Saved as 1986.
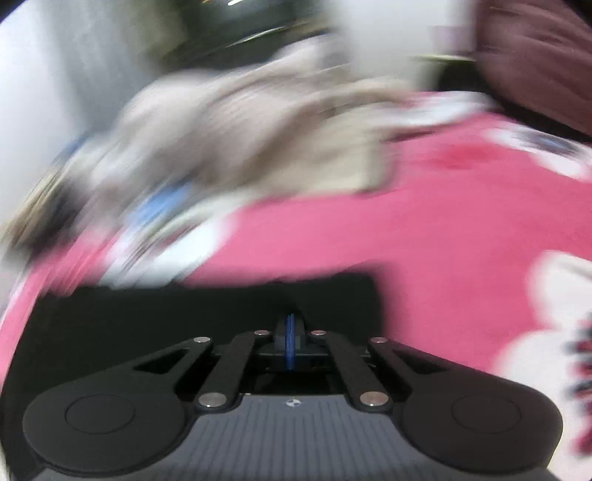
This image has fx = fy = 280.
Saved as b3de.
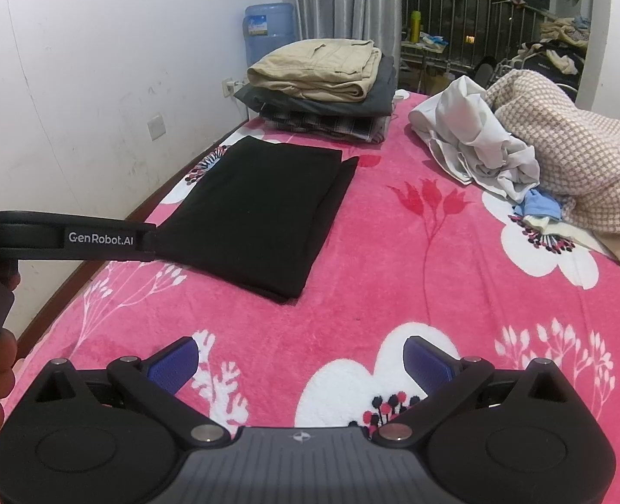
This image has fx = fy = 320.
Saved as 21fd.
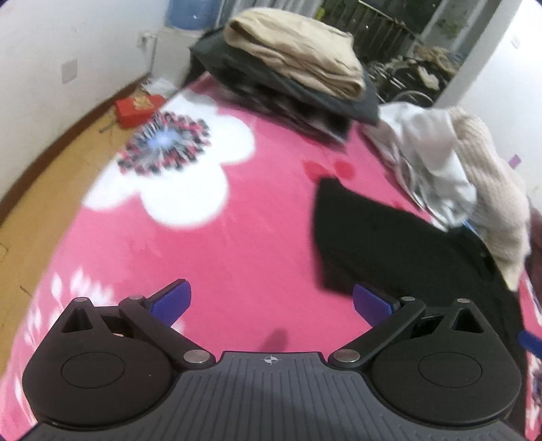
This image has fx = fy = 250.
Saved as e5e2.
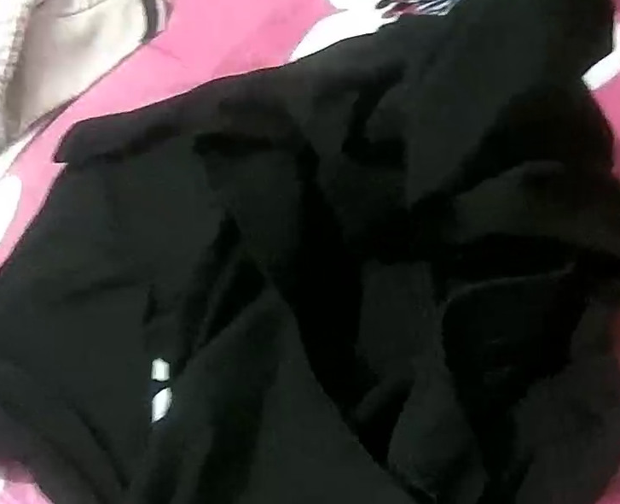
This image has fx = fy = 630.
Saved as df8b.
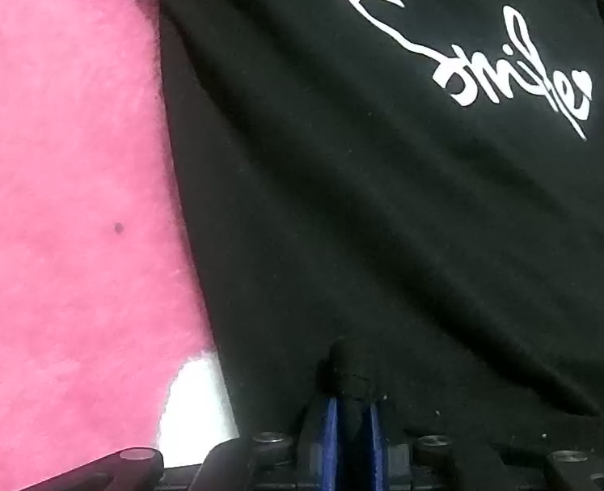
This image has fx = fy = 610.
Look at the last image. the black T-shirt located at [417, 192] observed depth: 0.212 m
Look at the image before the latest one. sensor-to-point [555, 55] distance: 0.123 m
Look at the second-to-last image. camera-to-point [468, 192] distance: 0.137 m
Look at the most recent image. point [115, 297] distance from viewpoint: 0.151 m
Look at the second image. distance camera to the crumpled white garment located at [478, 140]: 0.448 m
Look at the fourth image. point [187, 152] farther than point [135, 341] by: 0.064 m
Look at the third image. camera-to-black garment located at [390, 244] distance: 0.296 m
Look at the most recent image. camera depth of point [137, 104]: 0.187 m
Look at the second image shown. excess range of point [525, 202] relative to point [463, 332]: 0.131 m
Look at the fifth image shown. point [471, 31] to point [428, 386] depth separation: 0.142 m
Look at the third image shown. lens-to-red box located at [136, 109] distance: 0.935 m
